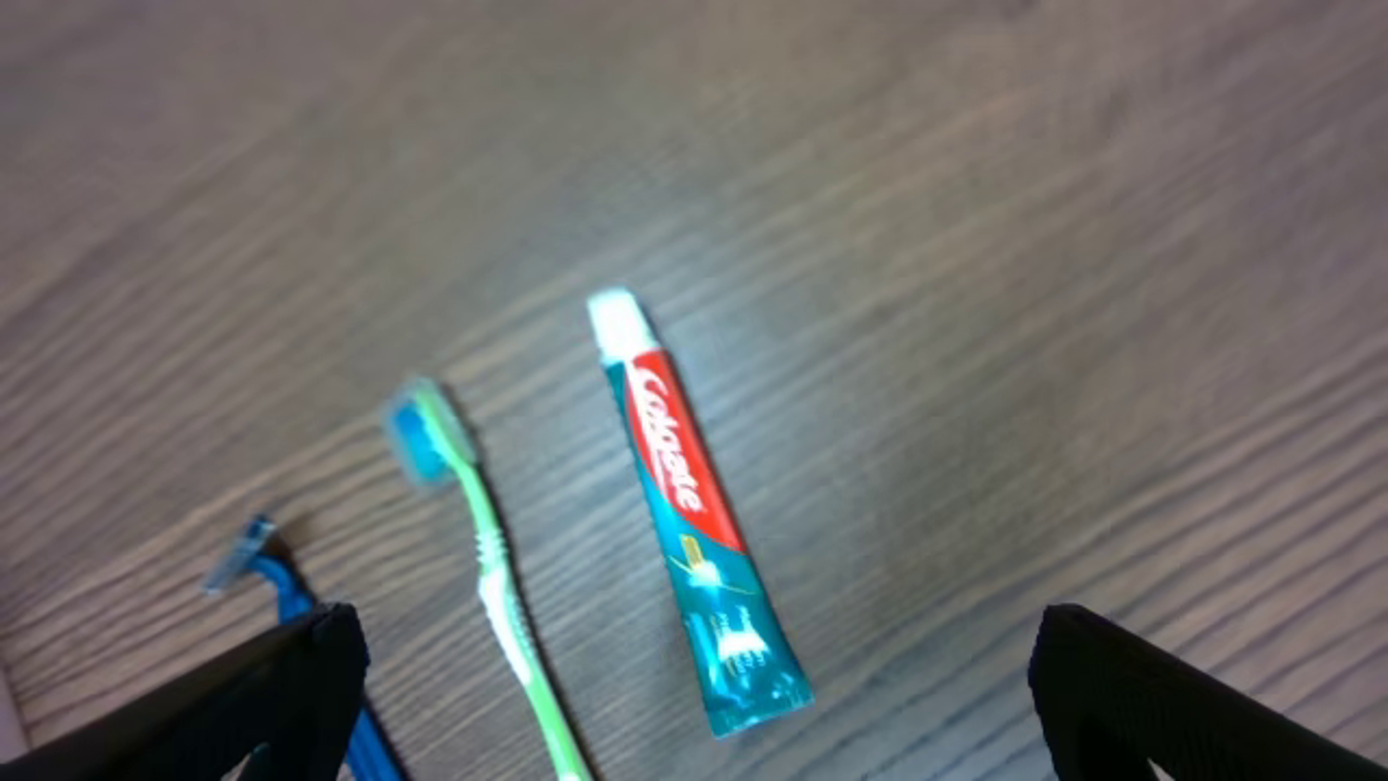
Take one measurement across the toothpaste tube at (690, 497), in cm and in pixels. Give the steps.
True size: about 14.7 cm
Endpoints: (621, 289), (765, 719)
Size in the image = sqrt((765 - 621)^2 + (719 - 289)^2) = 453 px
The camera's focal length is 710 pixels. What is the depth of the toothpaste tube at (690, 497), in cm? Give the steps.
Distance from the camera = focal length * true size / size in the image = 710 * 14.7 / 453 = 23.0 cm
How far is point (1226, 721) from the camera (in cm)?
6.2
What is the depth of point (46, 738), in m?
0.26
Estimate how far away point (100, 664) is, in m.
0.26
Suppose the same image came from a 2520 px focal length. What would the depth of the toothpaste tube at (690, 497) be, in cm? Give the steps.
Distance from the camera = focal length * true size / size in the image = 2520 * 14.7 / 453 = 81.8 cm
